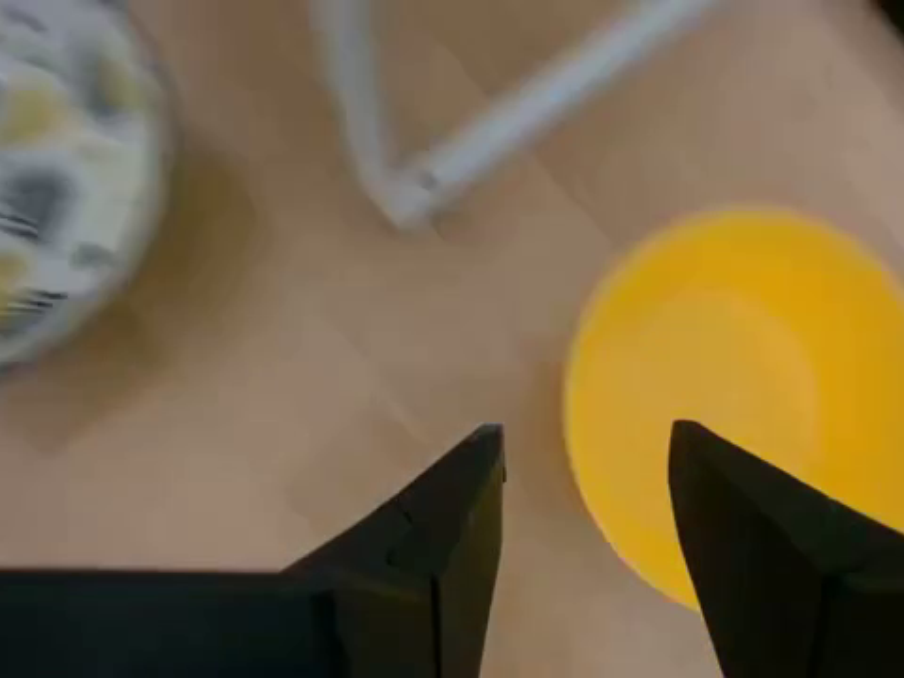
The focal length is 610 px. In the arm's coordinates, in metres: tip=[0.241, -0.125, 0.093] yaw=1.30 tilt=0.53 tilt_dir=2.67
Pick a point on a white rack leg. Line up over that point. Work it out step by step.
White rack leg: pixel (503, 113)
Going straight down, the gripper lands at: (519, 444)
Offset right in the picture ≈ -0.007 m
Offset up in the picture ≈ 0.116 m
Picture right, in the arm's axes = (cos(yaw), sin(yaw)) = (cos(1.30), sin(1.30)) = (0.267, 0.964)
Picture up, in the arm's axes = (-sin(yaw), cos(yaw)) = (-0.964, 0.267)
Move = offset right * picture right + offset up * picture up = -0.007 * (0.267, 0.964) + 0.116 * (-0.964, 0.267) = (-0.114, 0.024) m
New position = tip + move = (0.241, -0.125) + (-0.114, 0.024) = (0.127, -0.101) m
Distance to move = sqrt((-0.114)^2 + 0.024^2) = 0.116 m
Already lined up (within 0.02 m)? 0.116 >= 0.02, so no
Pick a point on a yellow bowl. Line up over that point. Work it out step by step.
Yellow bowl: pixel (774, 385)
Going straight down, the gripper lands at: (519, 444)
Offset right in the picture ≈ 0.093 m
Offset up in the picture ≈ 0.022 m
Picture right, in the arm's axes = (cos(yaw), sin(yaw)) = (cos(1.30), sin(1.30)) = (0.267, 0.964)
Picture up, in the arm's axes = (-sin(yaw), cos(yaw)) = (-0.964, 0.267)
Move = offset right * picture right + offset up * picture up = 0.093 * (0.267, 0.964) + 0.022 * (-0.964, 0.267) = (0.004, 0.096) m
New position = tip + move = (0.241, -0.125) + (0.004, 0.096) = (0.245, -0.029) m
Distance to move = sqrt(0.004^2 + 0.096^2) = 0.096 m
Already lined up (within 0.02 m)? 0.096 >= 0.02, so no
